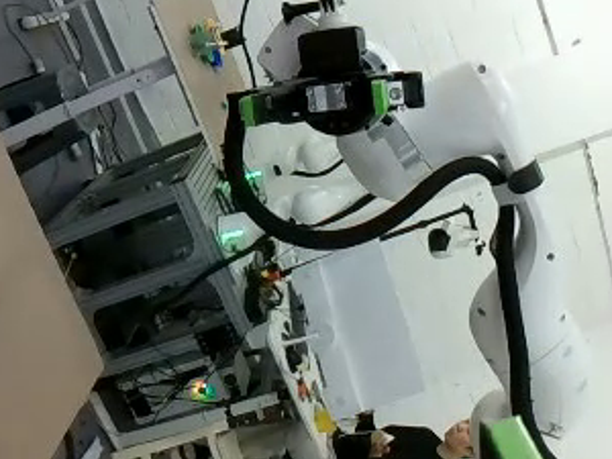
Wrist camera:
Operator: Nearer to camera: the spot at pixel (376, 158), or the spot at pixel (596, 145)? Reply in plain English.
Robot: The spot at pixel (376, 158).
Operator: Can you tell me which is farther away, the spot at pixel (78, 64) or the spot at pixel (105, 235)? Reply in plain English.
Robot: Looks like the spot at pixel (78, 64).
Operator: From where this photo was taken, how far away is the spot at pixel (319, 19) in feet? Reply in plain English.
Robot: 2.1 feet from the camera.
Operator: Need the camera-distance difference: the spot at pixel (202, 439) minus the spot at pixel (172, 60). [feet] Reply in plain English.
Robot: Roughly 2.4 feet farther from the camera.
Operator: From the spot at pixel (376, 158), how far is the spot at pixel (319, 19) in feet? Reply in plain English.
Robot: I'd say 0.5 feet.
